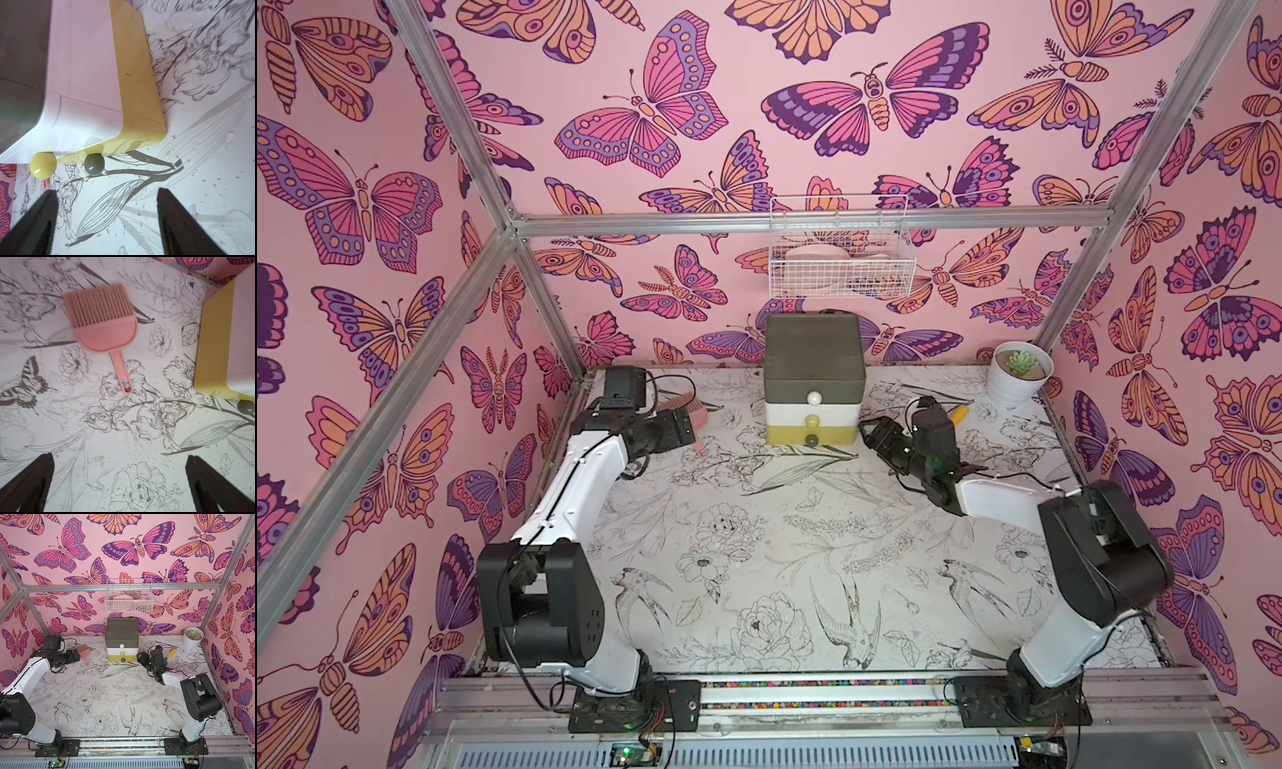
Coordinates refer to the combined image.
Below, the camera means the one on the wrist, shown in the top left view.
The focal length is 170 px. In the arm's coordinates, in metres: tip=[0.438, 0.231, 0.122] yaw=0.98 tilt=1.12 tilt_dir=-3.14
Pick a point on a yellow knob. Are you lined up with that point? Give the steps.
Yellow knob: at (43, 168)
Going straight down, the gripper lands at: (193, 190)
Offset right in the image ≈ -0.108 m
Offset up in the image ≈ 0.018 m
Image right, in the arm's axes = (cos(yaw), sin(yaw)) = (cos(0.98), sin(0.98)) = (0.557, 0.830)
Image up, in the arm's axes = (-sin(yaw), cos(yaw)) = (-0.830, 0.557)
Move = offset right × image right + offset up × image up = -0.108 × (0.557, 0.830) + 0.018 × (-0.830, 0.557) = (-0.075, -0.080) m
Target = tip + move = (0.438, 0.231) + (-0.075, -0.080) = (0.363, 0.151) m
Length of the move = √((-0.075)² + (-0.080)²) = 0.110 m
Lined up (within 0.02 m)? 0.110 ≥ 0.02, so no
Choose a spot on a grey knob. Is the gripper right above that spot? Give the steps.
Grey knob: at (94, 163)
Going straight down, the gripper lands at: (193, 190)
Offset right in the image ≈ -0.104 m
Offset up in the image ≈ 0.026 m
Image right, in the arm's axes = (cos(yaw), sin(yaw)) = (cos(0.98), sin(0.98)) = (0.557, 0.830)
Image up, in the arm's axes = (-sin(yaw), cos(yaw)) = (-0.830, 0.557)
Move = offset right × image right + offset up × image up = -0.104 × (0.557, 0.830) + 0.026 × (-0.830, 0.557) = (-0.080, -0.072) m
Target = tip + move = (0.438, 0.231) + (-0.080, -0.072) = (0.358, 0.159) m
Length of the move = √((-0.080)² + (-0.072)²) = 0.108 m
Lined up (within 0.02 m)? 0.108 ≥ 0.02, so no
